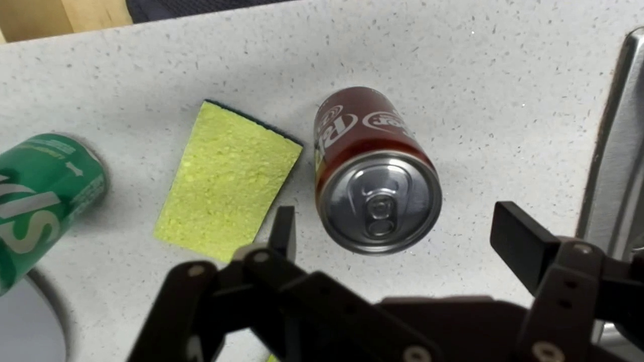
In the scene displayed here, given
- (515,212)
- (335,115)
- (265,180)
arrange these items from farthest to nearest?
(265,180) > (335,115) > (515,212)

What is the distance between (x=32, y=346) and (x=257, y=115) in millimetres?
290

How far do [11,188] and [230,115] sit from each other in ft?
0.40

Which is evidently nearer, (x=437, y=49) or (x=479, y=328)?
(x=479, y=328)

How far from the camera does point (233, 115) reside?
0.779ft

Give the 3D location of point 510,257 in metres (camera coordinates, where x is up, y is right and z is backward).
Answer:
(-0.030, 0.074, -0.146)

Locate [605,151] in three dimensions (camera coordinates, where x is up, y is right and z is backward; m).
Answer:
(0.022, 0.209, -0.275)

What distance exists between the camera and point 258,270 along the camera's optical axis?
0.359 feet

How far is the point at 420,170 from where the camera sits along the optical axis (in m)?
0.16

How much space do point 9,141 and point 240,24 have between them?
17.7 cm

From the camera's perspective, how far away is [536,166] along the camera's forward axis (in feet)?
0.93

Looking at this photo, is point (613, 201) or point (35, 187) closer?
point (35, 187)

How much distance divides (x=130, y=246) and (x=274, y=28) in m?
0.20

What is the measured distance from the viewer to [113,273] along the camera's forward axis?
307 mm

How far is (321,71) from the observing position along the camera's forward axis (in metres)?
0.24

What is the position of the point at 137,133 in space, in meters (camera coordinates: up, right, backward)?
(0.032, -0.128, -0.252)

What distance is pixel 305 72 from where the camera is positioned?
0.24 meters

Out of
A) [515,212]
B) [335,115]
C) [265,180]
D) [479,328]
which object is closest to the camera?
[479,328]

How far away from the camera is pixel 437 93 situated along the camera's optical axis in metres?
0.25

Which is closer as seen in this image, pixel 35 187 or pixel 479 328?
pixel 479 328

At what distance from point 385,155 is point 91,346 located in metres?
0.35

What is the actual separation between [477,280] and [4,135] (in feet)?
1.25

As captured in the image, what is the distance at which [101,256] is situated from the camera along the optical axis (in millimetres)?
298
